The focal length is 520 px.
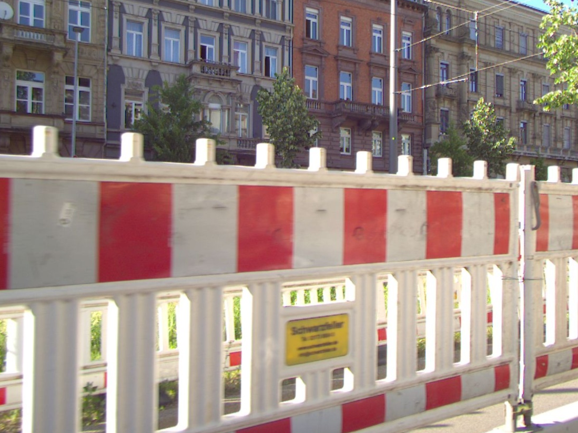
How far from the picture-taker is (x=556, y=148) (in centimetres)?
4903

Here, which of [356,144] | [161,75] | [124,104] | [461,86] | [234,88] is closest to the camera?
[161,75]

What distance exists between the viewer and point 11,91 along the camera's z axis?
25.3 m

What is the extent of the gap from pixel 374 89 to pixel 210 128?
14622mm

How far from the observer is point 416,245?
6.66 feet

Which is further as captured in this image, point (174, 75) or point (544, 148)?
point (544, 148)

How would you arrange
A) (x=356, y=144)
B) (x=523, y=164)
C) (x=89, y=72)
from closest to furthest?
(x=89, y=72), (x=356, y=144), (x=523, y=164)

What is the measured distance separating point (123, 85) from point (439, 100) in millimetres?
25113

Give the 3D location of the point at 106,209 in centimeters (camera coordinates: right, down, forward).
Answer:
(-990, -37, 2772)

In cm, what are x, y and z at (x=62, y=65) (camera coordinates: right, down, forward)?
(-1186, -758, 2639)

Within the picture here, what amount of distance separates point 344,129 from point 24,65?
20.6 meters

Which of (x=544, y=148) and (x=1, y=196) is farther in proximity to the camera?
(x=544, y=148)

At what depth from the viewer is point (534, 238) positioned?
7.93 feet

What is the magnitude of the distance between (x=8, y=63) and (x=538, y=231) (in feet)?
92.4

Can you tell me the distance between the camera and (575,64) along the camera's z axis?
8.18 metres

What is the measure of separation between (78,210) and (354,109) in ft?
61.8

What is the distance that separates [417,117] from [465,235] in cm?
3979

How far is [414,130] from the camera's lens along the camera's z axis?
40096mm

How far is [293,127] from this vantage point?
16106mm

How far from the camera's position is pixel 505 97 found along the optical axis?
152ft

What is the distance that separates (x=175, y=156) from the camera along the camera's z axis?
2420 centimetres

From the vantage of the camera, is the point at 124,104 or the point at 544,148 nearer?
the point at 124,104

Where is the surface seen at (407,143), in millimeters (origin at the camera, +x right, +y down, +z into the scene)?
(9073, -5409, 40020)
